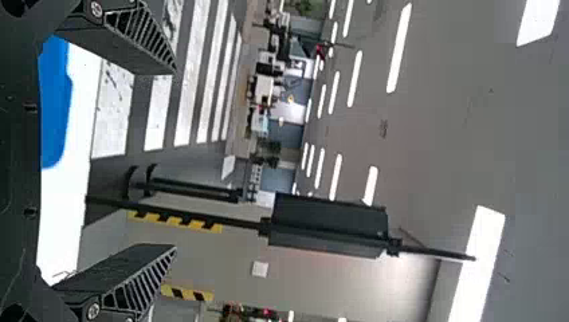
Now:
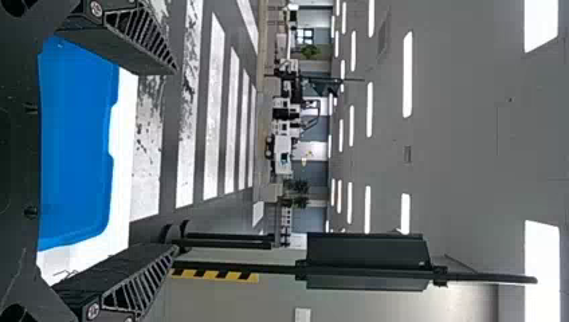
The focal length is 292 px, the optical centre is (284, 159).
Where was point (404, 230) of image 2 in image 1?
[367, 200]
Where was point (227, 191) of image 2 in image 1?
[199, 140]
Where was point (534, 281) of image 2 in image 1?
[473, 259]
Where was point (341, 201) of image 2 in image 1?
[311, 166]
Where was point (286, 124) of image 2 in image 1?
[268, 80]
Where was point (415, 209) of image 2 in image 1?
[381, 183]
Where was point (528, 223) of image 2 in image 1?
[479, 208]
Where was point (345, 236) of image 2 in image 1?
[313, 200]
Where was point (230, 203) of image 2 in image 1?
[201, 153]
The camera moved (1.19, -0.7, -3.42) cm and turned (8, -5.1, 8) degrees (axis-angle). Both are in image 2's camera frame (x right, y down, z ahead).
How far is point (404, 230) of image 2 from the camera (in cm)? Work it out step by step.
In image 1: (367, 200)
Lens distortion: small
Without the rotation = (367, 200) rotated by (-8, 5.1, -8) degrees = (407, 230)
Shift in x = 407 - 404 = 3 px, too small to triangulate
Depth by eye ≈ 436.3 cm
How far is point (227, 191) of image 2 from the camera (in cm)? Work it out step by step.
In image 1: (199, 140)
Lens distortion: small
Without the rotation = (199, 140) rotated by (-8, 5.1, -8) degrees = (227, 191)
Shift in x = 227 - 227 = 0 px, too small to triangulate
Depth by eye ≈ 446.1 cm
